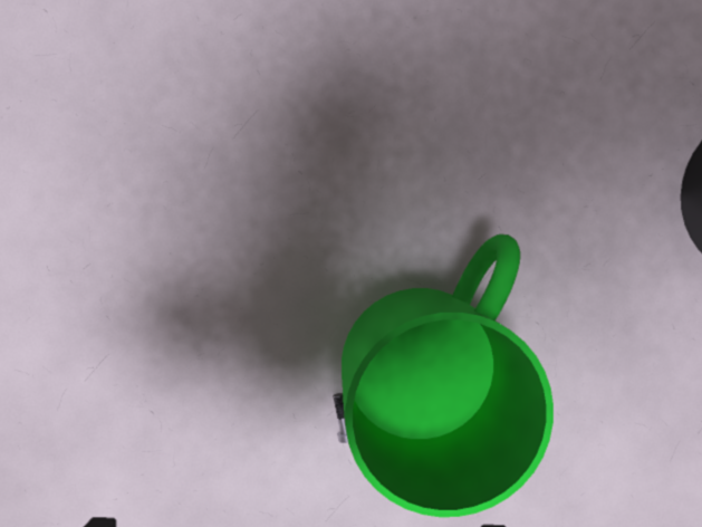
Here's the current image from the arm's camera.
| depth at the bolt located at (x=340, y=418) | 29.8 cm |
| distance from camera to the point at (x=492, y=441) | 26.8 cm |
| Euclidean the bolt located at (x=340, y=418)–the mug located at (x=446, y=393) | 5.8 cm |
| real distance the point at (x=217, y=342) to the point at (x=144, y=227) | 7.1 cm |
| viewer distance to the mug located at (x=446, y=393) | 30.2 cm |
